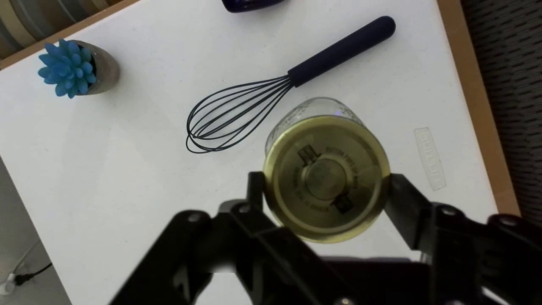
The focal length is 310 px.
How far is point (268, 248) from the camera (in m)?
0.090
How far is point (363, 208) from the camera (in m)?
0.161
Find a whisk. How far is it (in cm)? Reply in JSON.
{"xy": [247, 101], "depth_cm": 38.2}
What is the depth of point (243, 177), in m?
0.404
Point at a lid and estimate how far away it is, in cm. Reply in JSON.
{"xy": [326, 166], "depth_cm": 16.0}
